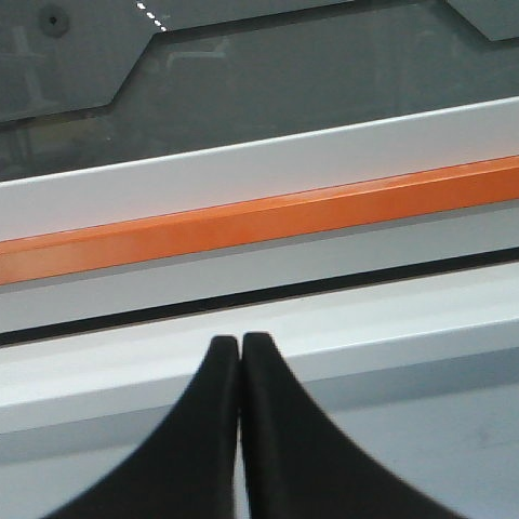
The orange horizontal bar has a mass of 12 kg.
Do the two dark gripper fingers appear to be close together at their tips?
Yes, the tips of the two fingers are close together.
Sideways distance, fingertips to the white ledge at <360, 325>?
right: 0.075 m
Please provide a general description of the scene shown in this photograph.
The photograph shows a close view of a structure made up of long, slightly tilted horizontal bands, most of them white or pale grey, with one orange band and a narrow black gap among them. Dark grey panels and a smooth, dark surface appear along the top. Two dark, tapering gripper fingers extend upward from the bottom edge and meet near the centre.
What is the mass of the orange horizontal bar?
The orange horizontal bar has a mass of 12 kg.
